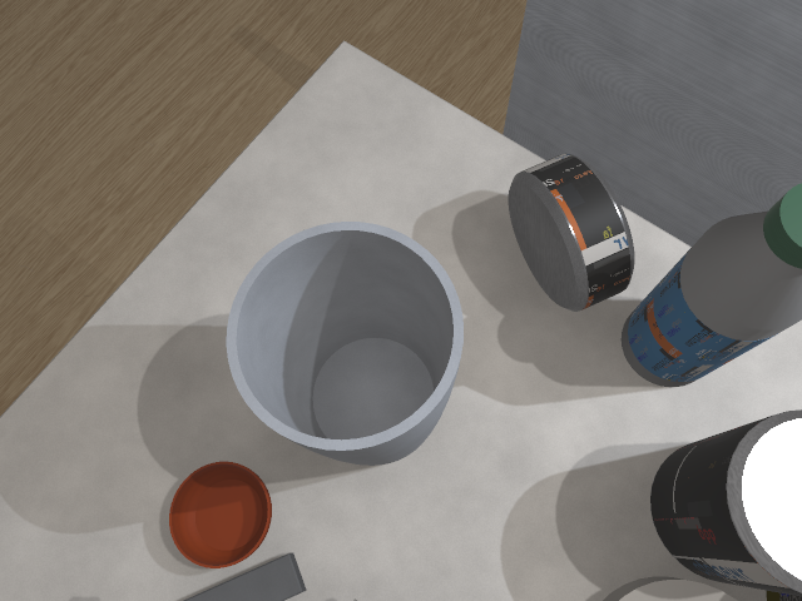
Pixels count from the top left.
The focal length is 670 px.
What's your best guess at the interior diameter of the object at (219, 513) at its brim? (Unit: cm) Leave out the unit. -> 5.2
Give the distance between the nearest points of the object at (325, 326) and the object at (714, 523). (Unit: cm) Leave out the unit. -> 11.7
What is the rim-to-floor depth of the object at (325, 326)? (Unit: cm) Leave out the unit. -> 13.8
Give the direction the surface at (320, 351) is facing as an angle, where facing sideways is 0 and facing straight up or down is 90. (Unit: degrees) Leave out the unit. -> 5
